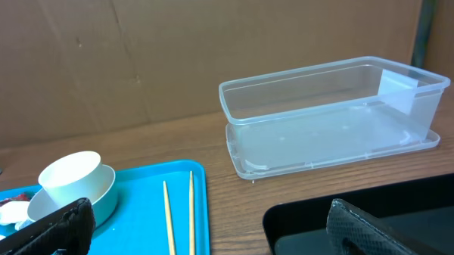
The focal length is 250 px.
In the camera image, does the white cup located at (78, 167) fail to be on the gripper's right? Yes.
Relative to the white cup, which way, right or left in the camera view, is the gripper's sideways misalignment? Right.
